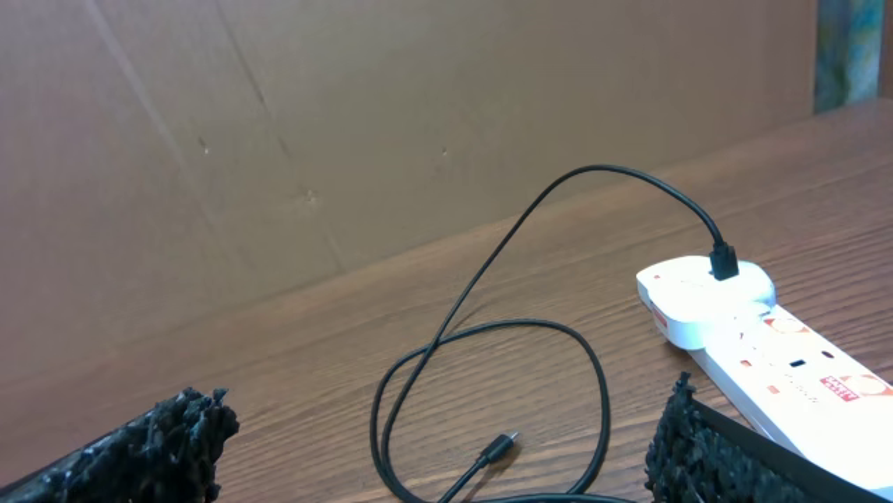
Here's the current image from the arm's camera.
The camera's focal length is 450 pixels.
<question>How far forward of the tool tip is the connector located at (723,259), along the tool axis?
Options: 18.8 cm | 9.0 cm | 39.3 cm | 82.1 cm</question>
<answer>18.8 cm</answer>
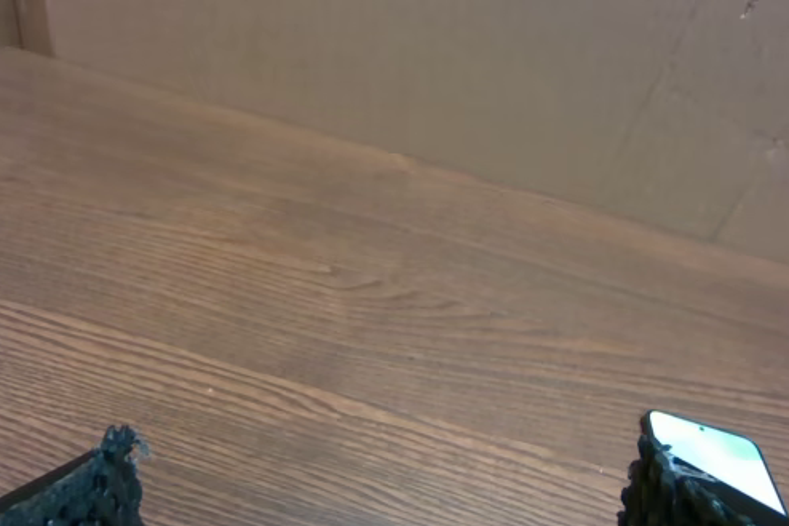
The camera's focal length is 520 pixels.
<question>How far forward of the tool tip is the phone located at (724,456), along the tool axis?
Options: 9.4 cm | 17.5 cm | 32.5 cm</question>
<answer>17.5 cm</answer>
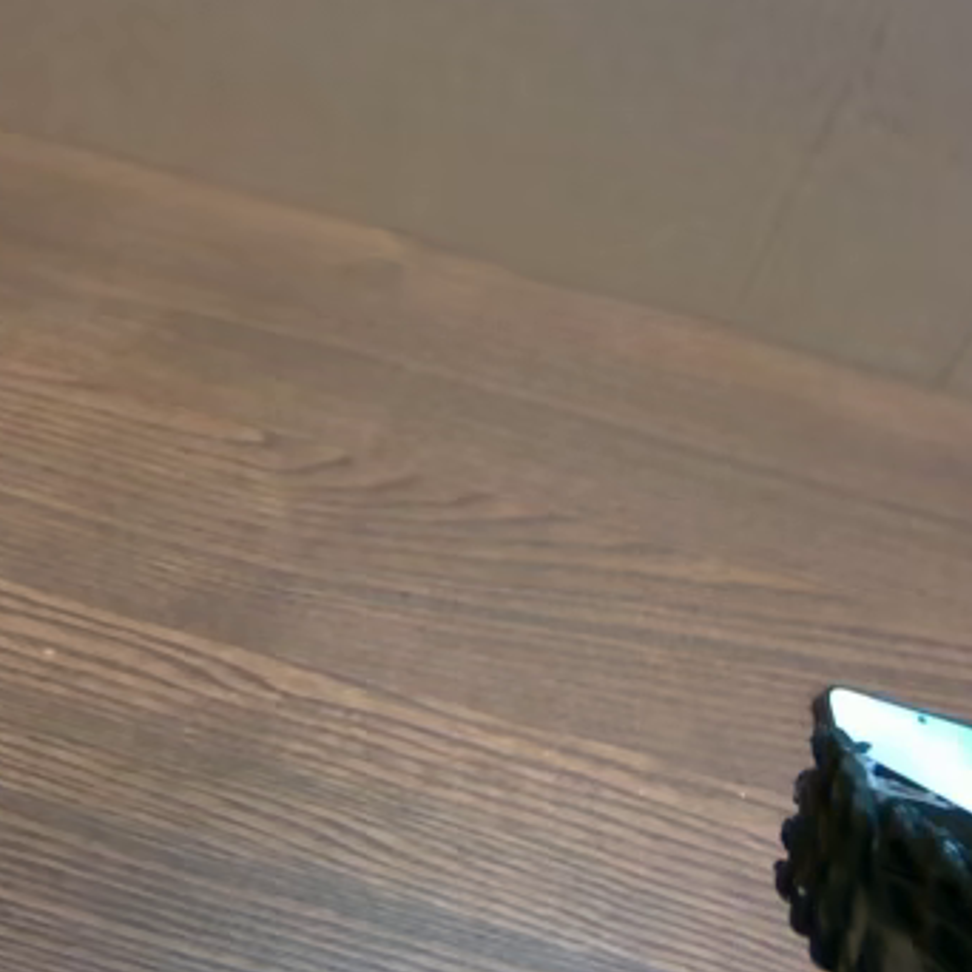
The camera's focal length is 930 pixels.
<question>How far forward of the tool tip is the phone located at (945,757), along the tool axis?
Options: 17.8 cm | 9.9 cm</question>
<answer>17.8 cm</answer>
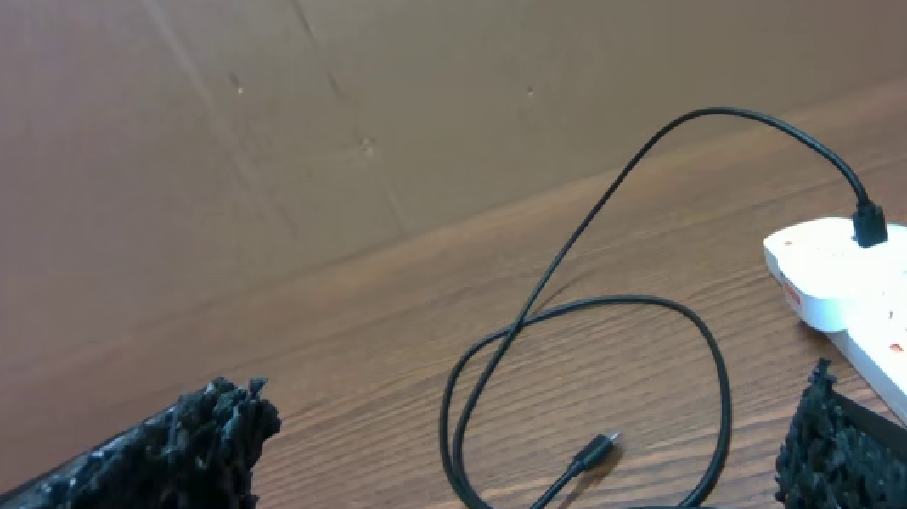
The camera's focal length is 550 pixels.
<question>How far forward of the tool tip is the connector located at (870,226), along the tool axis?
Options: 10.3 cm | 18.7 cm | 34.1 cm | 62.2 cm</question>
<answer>18.7 cm</answer>
